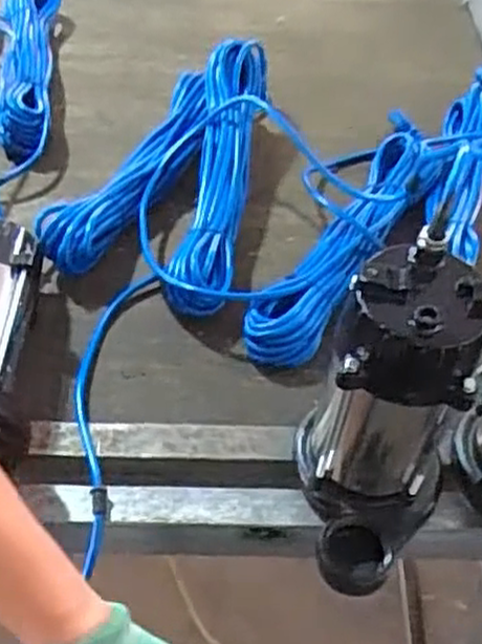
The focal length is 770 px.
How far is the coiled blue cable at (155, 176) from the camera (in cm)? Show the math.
Edges: (235, 38), (181, 314)
Actual size: about 30.4 cm
Size in pixels = sqrt((235 - 181)^2 + (314 - 38)^2) = 281 px
Distance from the camera = focal length * actual size / size in pixels = 770 * 30.4 / 281 = 83.3 cm
